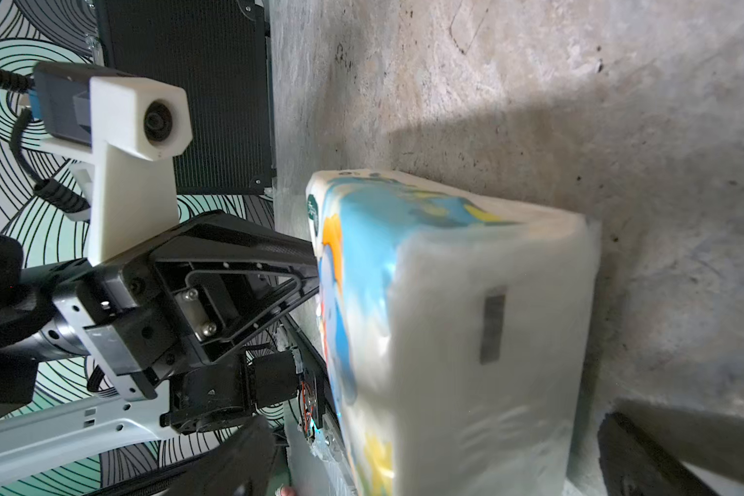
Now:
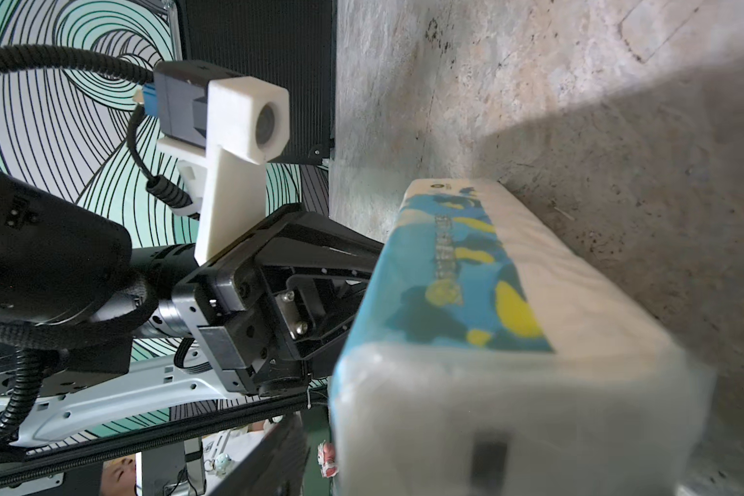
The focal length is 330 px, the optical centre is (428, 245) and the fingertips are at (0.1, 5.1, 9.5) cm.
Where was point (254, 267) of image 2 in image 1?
[148, 264]
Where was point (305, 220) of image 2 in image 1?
[218, 221]
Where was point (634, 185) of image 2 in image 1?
[471, 150]
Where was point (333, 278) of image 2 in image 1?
[244, 274]
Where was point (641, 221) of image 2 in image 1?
[477, 177]
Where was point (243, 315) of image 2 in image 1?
[137, 314]
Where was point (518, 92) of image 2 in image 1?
[398, 93]
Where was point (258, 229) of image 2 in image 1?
[164, 232]
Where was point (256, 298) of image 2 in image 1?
[152, 296]
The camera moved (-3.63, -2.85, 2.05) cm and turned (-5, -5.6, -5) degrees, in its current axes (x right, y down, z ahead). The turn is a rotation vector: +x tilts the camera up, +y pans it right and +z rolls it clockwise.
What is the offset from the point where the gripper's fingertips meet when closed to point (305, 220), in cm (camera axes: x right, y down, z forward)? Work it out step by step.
Match in image 1: (218, 221)
Lens distortion: small
Without the rotation = (218, 221) rotated by (5, 5.6, 5) degrees = (262, 178)
Parallax in x = 262 − 305 = -43 px
Pixels from centre = 262 − 428 = -166 px
Depth = (focal length × move right − pixels from centre × move ahead) / parallax = (330 × (-3.63) − (-166) × 2.05) / (-43) = (-1197.9 − (-340.3)) / (-43) = -857.6 / (-43) = 19.9 cm
Right of the camera = (x − centre x) × depth / focal length = (305 − 428) × 19.9 / 330 = -7.4 cm
Down from the camera = (y − centre y) × depth / focal length = (220 − 245) × 19.9 / 330 = -1.5 cm
From the fingertips = (right, down, depth) − fingertips = (-7.4, -1.5, 19.9) − (0.1, 5.1, 9.5) = (-7.5, -6.6, 10.4) cm
Between the fingers? no
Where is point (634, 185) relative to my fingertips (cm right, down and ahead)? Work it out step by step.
Match in image 1: (471, 150)
Lens distortion: small
Without the rotation = (471, 150) rotated by (5, 5.6, 5) degrees = (516, 122)
Parallax in x = 516 − 634 = -118 px
Pixels from centre = 516 − 428 = 88 px
Depth = (focal length × move right − pixels from centre × move ahead) / parallax = (330 × (-3.63) − 88 × 2.05) / (-118) = (-1197.9 − 180.4) / (-118) = -1378.3 / (-118) = 11.7 cm
Right of the camera = (x − centre x) × depth / focal length = (634 − 428) × 11.7 / 330 = 7.3 cm
Down from the camera = (y − centre y) × depth / focal length = (185 − 245) × 11.7 / 330 = -2.1 cm
From the fingertips = (right, down, depth) − fingertips = (7.3, -2.1, 11.7) − (0.1, 5.1, 9.5) = (7.2, -7.2, 2.2) cm
Between the fingers? no
